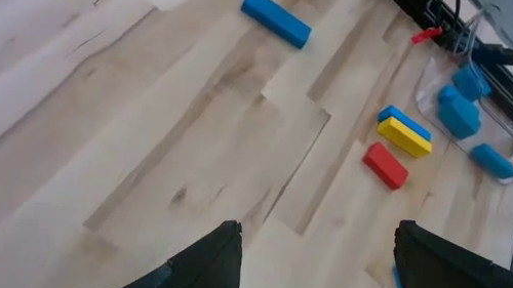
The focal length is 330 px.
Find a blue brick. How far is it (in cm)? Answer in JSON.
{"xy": [485, 156], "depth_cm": 51.8}
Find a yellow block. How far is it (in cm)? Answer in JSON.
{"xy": [392, 128], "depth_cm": 44.1}
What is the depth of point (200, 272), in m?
0.070
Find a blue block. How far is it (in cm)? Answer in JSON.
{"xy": [260, 7], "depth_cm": 40.4}
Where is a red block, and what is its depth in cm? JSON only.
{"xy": [381, 161], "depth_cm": 42.6}
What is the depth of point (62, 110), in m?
0.293
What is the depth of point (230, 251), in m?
0.087
